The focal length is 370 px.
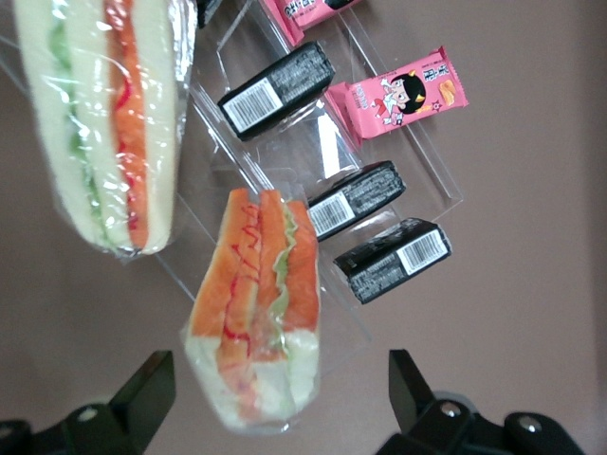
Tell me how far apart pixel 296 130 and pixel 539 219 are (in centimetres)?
29.6

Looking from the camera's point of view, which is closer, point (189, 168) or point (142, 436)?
point (142, 436)

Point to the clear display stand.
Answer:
(285, 171)

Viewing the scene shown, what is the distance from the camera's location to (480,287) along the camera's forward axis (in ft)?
1.369

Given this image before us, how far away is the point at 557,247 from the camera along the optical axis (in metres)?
0.425

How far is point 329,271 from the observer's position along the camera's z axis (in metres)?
0.303

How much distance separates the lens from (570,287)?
1.424 ft

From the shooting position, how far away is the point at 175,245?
363 millimetres

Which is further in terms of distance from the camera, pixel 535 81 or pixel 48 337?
pixel 535 81

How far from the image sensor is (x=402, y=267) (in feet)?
0.816

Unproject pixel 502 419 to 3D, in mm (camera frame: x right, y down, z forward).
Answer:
(238, 235, 444)

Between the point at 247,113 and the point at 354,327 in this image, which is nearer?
the point at 247,113

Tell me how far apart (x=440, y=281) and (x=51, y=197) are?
40.6cm

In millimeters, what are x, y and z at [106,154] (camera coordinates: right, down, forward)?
(-86, -31, 155)

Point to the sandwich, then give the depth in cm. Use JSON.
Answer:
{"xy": [258, 308], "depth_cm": 13.6}

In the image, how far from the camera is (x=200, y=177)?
0.359m

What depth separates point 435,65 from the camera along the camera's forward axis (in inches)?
12.24

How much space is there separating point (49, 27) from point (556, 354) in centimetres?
55.2

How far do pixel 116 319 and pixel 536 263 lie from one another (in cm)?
46.6
